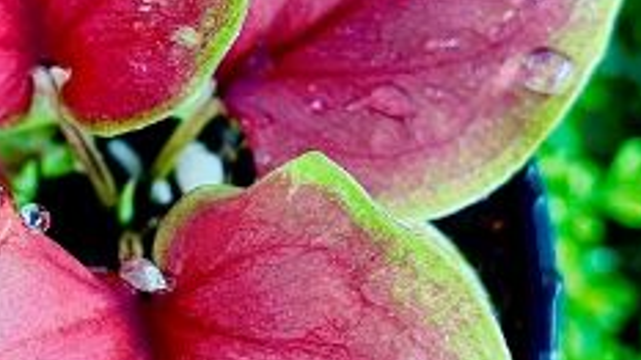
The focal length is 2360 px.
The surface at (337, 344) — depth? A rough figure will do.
~203 mm

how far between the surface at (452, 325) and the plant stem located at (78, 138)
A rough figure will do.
~52 mm

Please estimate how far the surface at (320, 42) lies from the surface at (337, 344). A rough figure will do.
~41 mm

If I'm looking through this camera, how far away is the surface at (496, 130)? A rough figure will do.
~225 mm

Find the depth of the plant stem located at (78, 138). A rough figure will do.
~235 mm

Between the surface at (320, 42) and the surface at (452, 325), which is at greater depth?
the surface at (320, 42)

